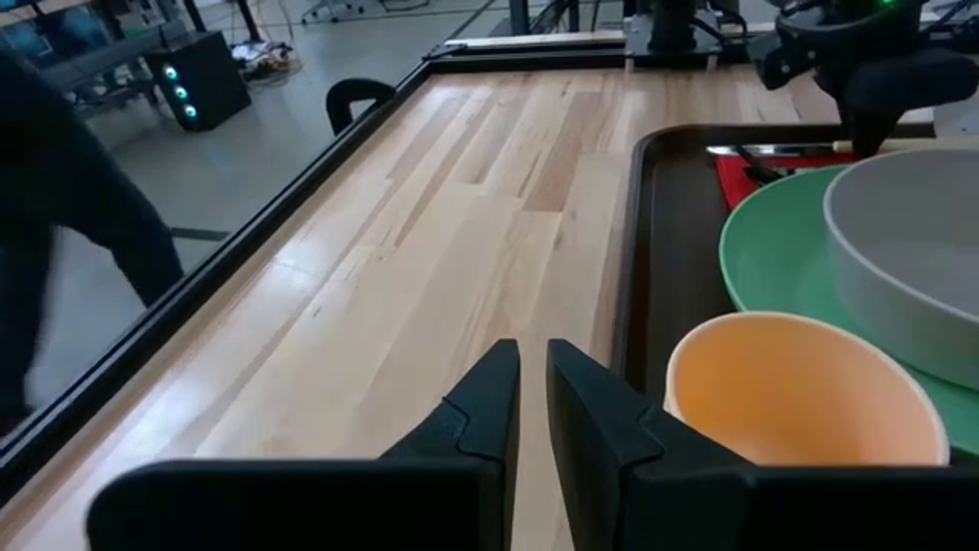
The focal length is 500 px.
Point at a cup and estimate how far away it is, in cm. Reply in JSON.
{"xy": [787, 389], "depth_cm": 22.0}
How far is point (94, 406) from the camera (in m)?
0.34
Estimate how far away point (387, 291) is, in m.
0.40
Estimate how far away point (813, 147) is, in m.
0.47
